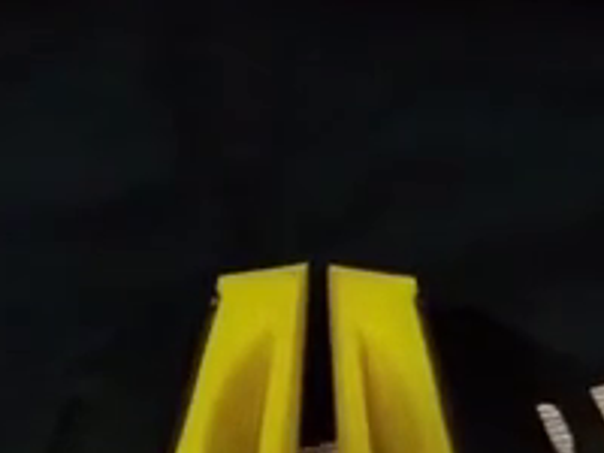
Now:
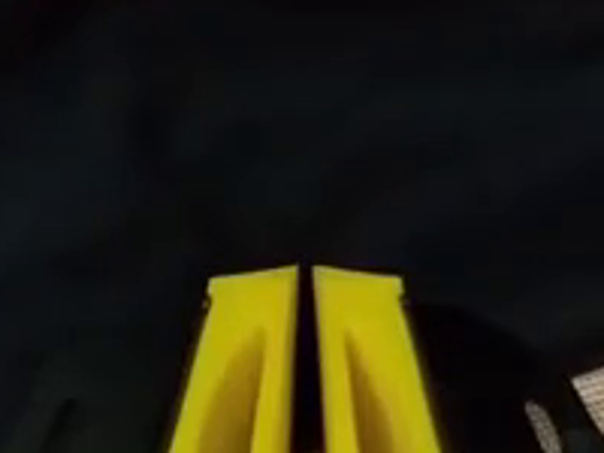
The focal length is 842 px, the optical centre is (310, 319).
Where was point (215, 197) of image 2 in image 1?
[249, 181]
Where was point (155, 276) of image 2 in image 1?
[170, 253]
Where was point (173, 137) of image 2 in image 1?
[207, 99]
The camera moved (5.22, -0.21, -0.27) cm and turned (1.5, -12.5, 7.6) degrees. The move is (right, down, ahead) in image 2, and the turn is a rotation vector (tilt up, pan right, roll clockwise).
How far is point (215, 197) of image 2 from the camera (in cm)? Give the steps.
Match in image 1: (249, 181)
Lens distortion: small
Without the rotation = (249, 181) rotated by (-1.5, 12.5, -7.6) degrees = (417, 200)
Disparity in x = 417 − 215 = 202 px
Pixels from centre = 417 − 310 = 107 px
Depth = (focal length × move right − pixels from centre × move ahead) / disparity = (842 × 5.22 − 107 × (-0.27)) / 202 = (4395.24 − (-28.89)) / 202 = 4424.13 / 202 = 21.9 cm
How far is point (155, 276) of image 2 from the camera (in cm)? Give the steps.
Match in image 1: (170, 253)
Lens distortion: small
Without the rotation = (170, 253) rotated by (-1.5, 12.5, -7.6) degrees = (349, 283)
Disparity in x = 349 − 155 = 194 px
Pixels from centre = 349 − 310 = 39 px
Depth = (focal length × move right − pixels from centre × move ahead) / disparity = (842 × 5.22 − 39 × (-0.27)) / 194 = (4395.24 − (-10.53)) / 194 = 4405.77 / 194 = 22.7 cm
